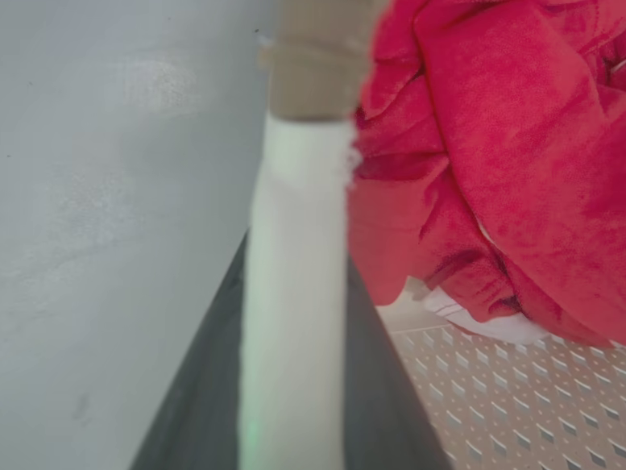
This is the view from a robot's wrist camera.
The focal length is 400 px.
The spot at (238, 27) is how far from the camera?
Roughly 19.4 centimetres.
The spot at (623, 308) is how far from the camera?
Roughly 17.6 centimetres.
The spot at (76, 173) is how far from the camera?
Roughly 21.1 centimetres.
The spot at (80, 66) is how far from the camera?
Roughly 18.9 centimetres.
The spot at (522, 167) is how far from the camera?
Roughly 17.6 centimetres.
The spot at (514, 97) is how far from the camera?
Roughly 16.8 centimetres.
